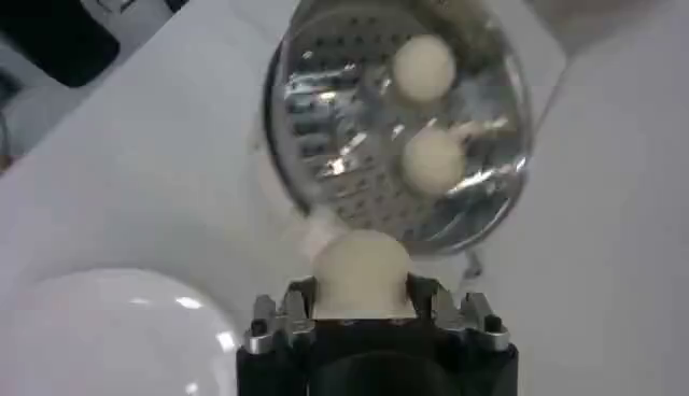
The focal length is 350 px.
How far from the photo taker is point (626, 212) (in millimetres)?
443

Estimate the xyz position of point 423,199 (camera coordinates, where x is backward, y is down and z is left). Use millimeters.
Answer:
(-421, -5, -92)

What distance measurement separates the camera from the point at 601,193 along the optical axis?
494mm

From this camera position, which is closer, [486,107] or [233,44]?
[486,107]

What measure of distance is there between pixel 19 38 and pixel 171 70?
533 mm

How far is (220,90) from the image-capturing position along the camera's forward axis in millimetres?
479

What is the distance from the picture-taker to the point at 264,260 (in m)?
0.479

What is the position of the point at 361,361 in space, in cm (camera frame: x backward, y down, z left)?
(-10.6, 4.8, -0.4)

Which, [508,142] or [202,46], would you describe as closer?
[508,142]

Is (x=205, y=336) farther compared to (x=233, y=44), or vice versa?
(x=233, y=44)

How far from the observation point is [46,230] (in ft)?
1.273

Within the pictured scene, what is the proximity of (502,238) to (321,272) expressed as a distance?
1.643ft

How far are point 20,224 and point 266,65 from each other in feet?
1.158

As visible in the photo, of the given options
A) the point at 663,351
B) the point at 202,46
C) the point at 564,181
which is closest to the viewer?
the point at 663,351

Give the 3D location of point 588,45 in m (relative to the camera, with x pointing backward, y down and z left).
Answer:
(-0.785, -0.357, -0.547)

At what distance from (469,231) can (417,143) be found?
110 millimetres

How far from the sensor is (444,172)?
383 mm

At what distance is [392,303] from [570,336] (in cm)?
32.2

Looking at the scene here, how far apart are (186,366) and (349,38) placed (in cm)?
43.6

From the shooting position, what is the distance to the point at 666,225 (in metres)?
0.392

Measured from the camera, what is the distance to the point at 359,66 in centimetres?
40.2

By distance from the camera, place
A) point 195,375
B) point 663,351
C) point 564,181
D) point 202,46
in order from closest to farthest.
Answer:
1. point 663,351
2. point 195,375
3. point 202,46
4. point 564,181

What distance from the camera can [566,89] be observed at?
2.424 feet
